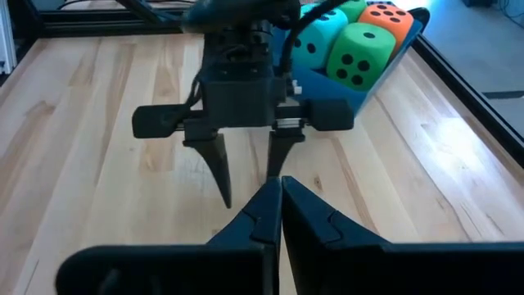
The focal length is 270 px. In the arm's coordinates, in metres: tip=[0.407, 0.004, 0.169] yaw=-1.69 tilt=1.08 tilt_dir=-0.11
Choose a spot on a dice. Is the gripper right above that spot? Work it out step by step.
Dice: at (364, 43)
Going straight down, the gripper lands: below the picture
Offset right in the picture: about 0.135 m
Offset up in the picture: about 0.297 m
Picture right, in the arm's axes = (cos(yaw), sin(yaw)) = (cos(-1.69), sin(-1.69)) = (-0.119, -0.993)
Picture up, in the arm's axes = (-sin(yaw), cos(yaw)) = (0.993, -0.119)
Move = offset right * picture right + offset up * picture up = 0.135 * (-0.119, -0.993) + 0.297 * (0.993, -0.119) = (0.279, -0.169) m
Goal = tip + move = (0.407, 0.004) + (0.279, -0.169) = (0.686, -0.165) m
Length of the move = sqrt(0.279^2 + (-0.169)^2) = 0.326 m
Lined up (within 0.02 m)? 0.326 >= 0.02, so no
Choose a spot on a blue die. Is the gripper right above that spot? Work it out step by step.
Blue die: at (317, 37)
Going straight down, the gripper lands: below the picture
Offset right in the picture: about 0.075 m
Offset up in the picture: about 0.340 m
Picture right, in the arm's axes = (cos(yaw), sin(yaw)) = (cos(-1.69), sin(-1.69)) = (-0.119, -0.993)
Picture up, in the arm's axes = (-sin(yaw), cos(yaw)) = (0.993, -0.119)
Move = offset right * picture right + offset up * picture up = 0.075 * (-0.119, -0.993) + 0.340 * (0.993, -0.119) = (0.329, -0.115) m
Goal = tip + move = (0.407, 0.004) + (0.329, -0.115) = (0.736, -0.111) m
Length of the move = sqrt(0.329^2 + (-0.115)^2) = 0.349 m
Lined up (within 0.02 m)? 0.349 >= 0.02, so no
